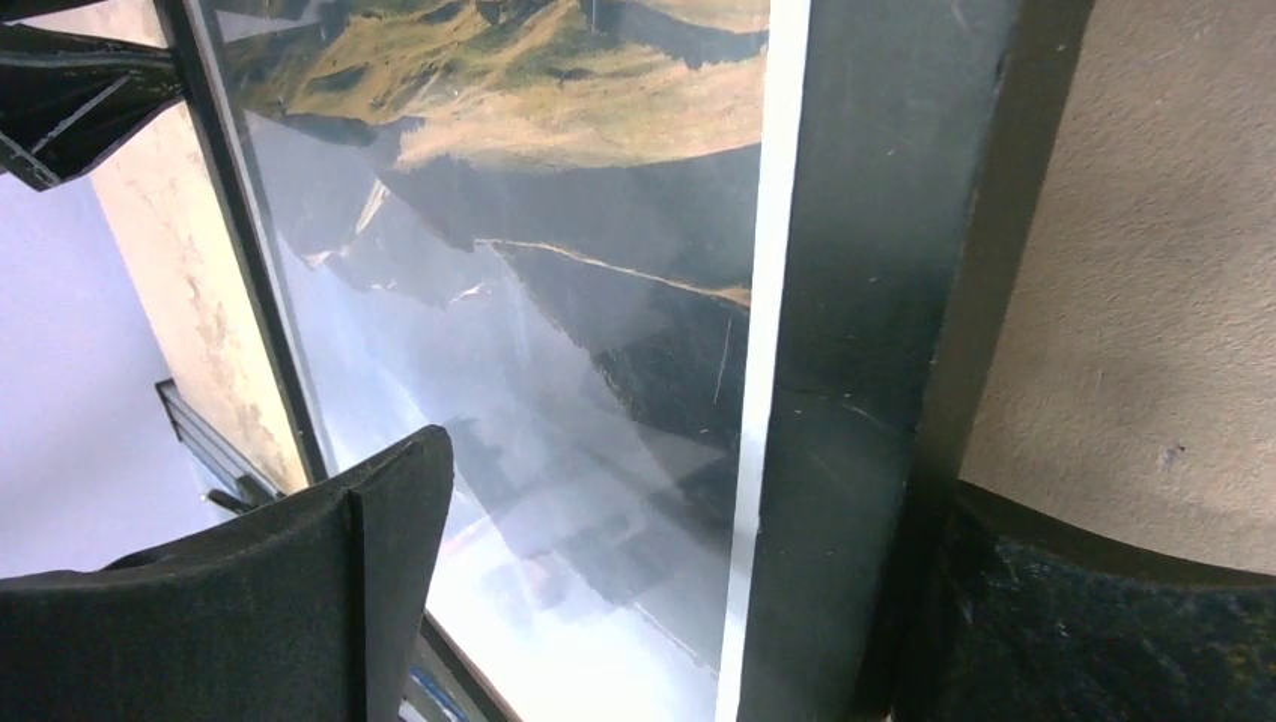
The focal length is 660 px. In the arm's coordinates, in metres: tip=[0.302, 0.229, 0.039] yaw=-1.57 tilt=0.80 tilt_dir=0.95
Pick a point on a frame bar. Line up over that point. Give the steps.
Frame bar: pixel (856, 303)
Going straight down, the gripper lands at: (662, 426)
Offset right in the image: about 0.055 m
Offset up in the image: about 0.053 m
Image right, in the arm's axes = (cos(yaw), sin(yaw)) = (cos(-1.57), sin(-1.57)) = (0.001, -1.000)
Image up, in the arm's axes = (-sin(yaw), cos(yaw)) = (1.000, 0.001)
Move = offset right * image right + offset up * image up = 0.055 * (0.001, -1.000) + 0.053 * (1.000, 0.001) = (0.053, -0.055) m
Goal = tip + move = (0.302, 0.229) + (0.053, -0.055) = (0.355, 0.174) m
Distance to move = sqrt(0.053^2 + (-0.055)^2) = 0.076 m
Lined up to begin with (within 0.02 m)? 0.076 >= 0.02, so no
